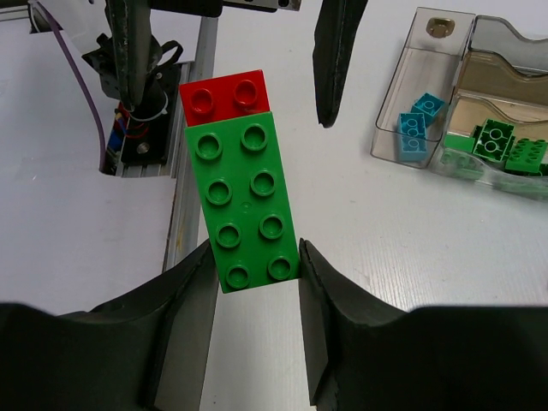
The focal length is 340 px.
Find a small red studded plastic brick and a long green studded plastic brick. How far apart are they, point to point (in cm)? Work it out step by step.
Small red studded plastic brick: at (219, 98), depth ≈ 12.2 cm
Long green studded plastic brick: at (235, 153), depth ≈ 11.9 cm
Difference across the image ≈ 2.1 cm
Depth difference = 12.2 - 11.9 = 0.3 cm
Total distance = √(difference across the image² + depth difference²) = √(2.1² + 0.3²) = 2.1 cm
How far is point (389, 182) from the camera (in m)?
0.437
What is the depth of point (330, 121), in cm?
15.7
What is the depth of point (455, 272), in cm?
37.6
